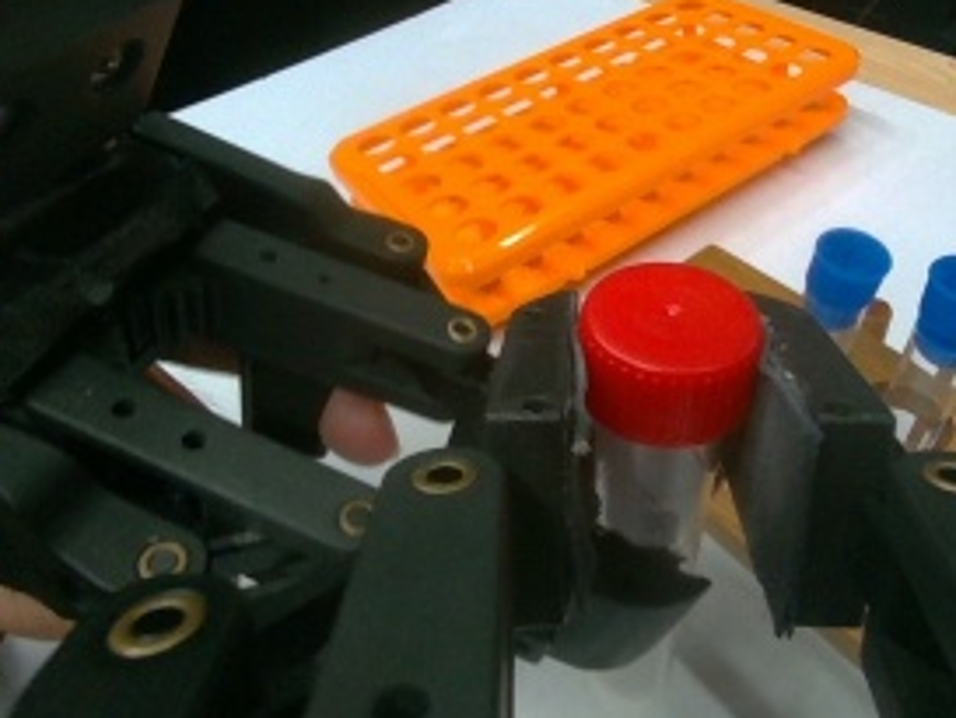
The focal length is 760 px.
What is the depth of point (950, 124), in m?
0.406
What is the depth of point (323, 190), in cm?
13.7
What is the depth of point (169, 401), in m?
0.100
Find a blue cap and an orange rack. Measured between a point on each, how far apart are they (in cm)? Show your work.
Blue cap: pixel (852, 257), depth ≈ 16.2 cm
Orange rack: pixel (548, 166), depth ≈ 33.0 cm
Offset across the image ≈ 8.9 cm
Depth offset = 33.0 - 16.2 = 16.8 cm
Total distance = √(offset across the image² + depth offset²) = √(8.9² + 16.8²) = 19.0 cm
